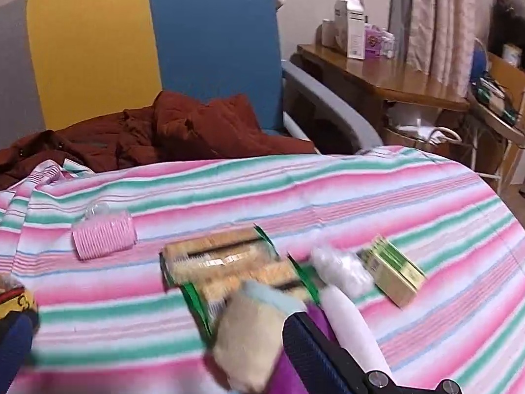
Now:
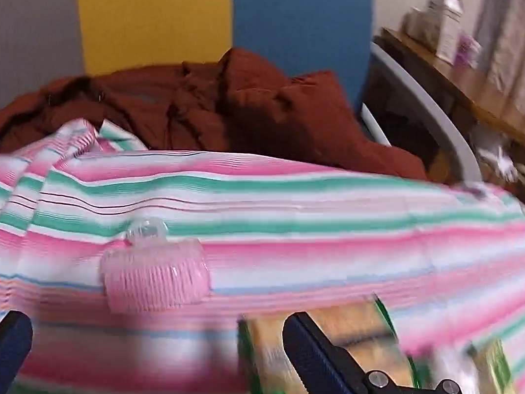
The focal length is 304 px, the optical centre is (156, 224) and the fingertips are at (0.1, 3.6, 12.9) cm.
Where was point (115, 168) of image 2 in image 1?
[76, 185]
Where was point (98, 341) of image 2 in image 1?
[73, 277]
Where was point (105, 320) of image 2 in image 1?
[76, 265]
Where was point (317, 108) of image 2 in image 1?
[208, 122]
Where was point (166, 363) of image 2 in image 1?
[115, 280]
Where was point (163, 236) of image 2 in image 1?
[108, 216]
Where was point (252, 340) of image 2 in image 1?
[164, 254]
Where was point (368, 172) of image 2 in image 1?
[252, 156]
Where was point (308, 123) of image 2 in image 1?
[203, 134]
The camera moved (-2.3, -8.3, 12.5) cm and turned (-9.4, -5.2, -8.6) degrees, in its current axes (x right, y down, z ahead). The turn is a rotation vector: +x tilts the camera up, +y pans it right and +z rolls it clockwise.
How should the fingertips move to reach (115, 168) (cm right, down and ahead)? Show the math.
In image 1: (76, 185)
Lens distortion: small
With the camera's turn undone = (76, 185) rotated by (9.4, 5.2, 8.6) degrees = (113, 124)
Disparity in y = 124 - 168 = -44 px
Pixels from centre = 124 - 224 = -100 px
Depth = (focal length * move down - pixels from centre * move ahead) / disparity = (304 * (-8.3) - (-100) * 12.5) / (-44) = (-2523.2 - (-1250)) / (-44) = -1273.2 / (-44) = 28.9 cm
Right of the camera = (x - centre x) * depth / focal length = (115 - 156) * 28.9 / 304 = -3.9 cm
Down from the camera = (y - centre y) * depth / focal length = (168 - 224) * 28.9 / 304 = -5.3 cm
Offset = (right, down, depth) - fingertips = (-3.9, -5.3, 28.9) - (0.1, 3.6, 12.9) = (-4.0, -8.9, 16.0) cm
If I closed now, would that point be between the fingertips? no
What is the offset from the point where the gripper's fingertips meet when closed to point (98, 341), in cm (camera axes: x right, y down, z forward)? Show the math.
In image 1: (73, 277)
Lens distortion: small
With the camera's turn undone = (73, 277) rotated by (9.4, 5.2, 8.6) degrees = (100, 216)
Disparity in y = 216 - 341 = -125 px
Pixels from centre = 216 - 224 = -8 px
Depth = (focal length * move down - pixels from centre * move ahead) / disparity = (304 * (-8.3) - (-8) * 12.5) / (-125) = (-2523.2 - (-100)) / (-125) = -2423.2 / (-125) = 19.4 cm
Right of the camera ≈ -4.0 cm
Down from the camera ≈ 8.0 cm
Offset = (right, down, depth) - fingertips = (-4.0, 8.0, 19.4) - (0.1, 3.6, 12.9) = (-4.1, 4.4, 6.5) cm
If I closed now, would that point be between the fingertips? no
